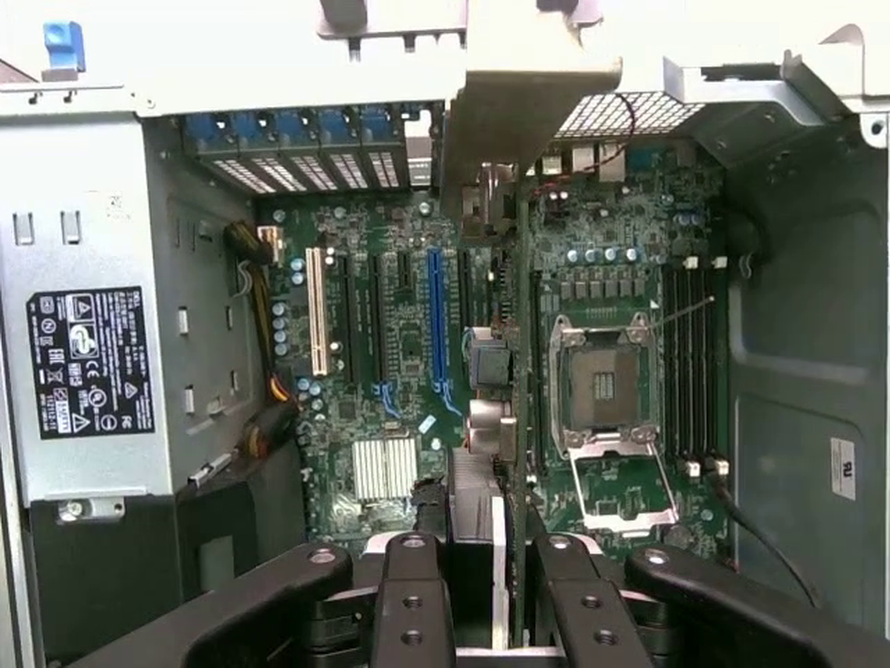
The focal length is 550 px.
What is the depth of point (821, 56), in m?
0.234
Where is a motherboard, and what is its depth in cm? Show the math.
Location: (604, 288)
Edge pixels: (276, 367), (724, 351)
Size in the image = sqrt((724 - 276)**2 + (367 - 351)**2) = 448 px
Actual size ~ 31.5 cm
Distance from the camera = focal length * actual size / size in the image = 550 * 31.5 / 448 = 38.7 cm
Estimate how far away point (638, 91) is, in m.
0.230
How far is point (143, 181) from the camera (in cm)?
23.2
